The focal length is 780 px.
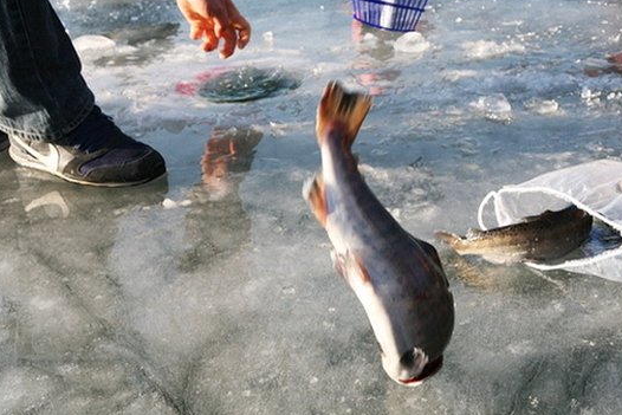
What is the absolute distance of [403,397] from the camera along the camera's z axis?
1.86 metres

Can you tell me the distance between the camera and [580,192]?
2.50 metres

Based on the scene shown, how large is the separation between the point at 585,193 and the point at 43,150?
2.10 meters

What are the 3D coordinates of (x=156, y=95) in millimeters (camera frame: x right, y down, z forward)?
(-813, -592, 4125)

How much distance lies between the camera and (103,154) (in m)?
3.13

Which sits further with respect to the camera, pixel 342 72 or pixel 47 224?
pixel 342 72

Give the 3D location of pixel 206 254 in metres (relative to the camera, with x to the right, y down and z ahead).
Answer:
(-0.35, 0.16, 2.59)

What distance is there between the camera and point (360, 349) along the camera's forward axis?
6.70 ft

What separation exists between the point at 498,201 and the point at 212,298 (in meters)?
1.01

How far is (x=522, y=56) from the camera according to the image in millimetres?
4321

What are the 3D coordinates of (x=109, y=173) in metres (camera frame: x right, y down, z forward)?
(-0.80, -0.14, 3.10)

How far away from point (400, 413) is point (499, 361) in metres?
0.32

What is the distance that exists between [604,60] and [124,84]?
260cm

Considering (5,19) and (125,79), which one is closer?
(5,19)

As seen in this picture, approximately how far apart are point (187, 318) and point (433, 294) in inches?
35.4

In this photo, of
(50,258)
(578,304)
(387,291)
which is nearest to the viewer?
(387,291)

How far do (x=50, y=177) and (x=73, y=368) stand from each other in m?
1.43

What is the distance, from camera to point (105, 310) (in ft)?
7.60

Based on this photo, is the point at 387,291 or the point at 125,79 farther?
the point at 125,79

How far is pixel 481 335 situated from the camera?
2.07 meters

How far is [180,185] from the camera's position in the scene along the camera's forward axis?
3.11m

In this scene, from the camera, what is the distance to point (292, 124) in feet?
11.9

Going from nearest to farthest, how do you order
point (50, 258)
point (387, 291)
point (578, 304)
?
1. point (387, 291)
2. point (578, 304)
3. point (50, 258)
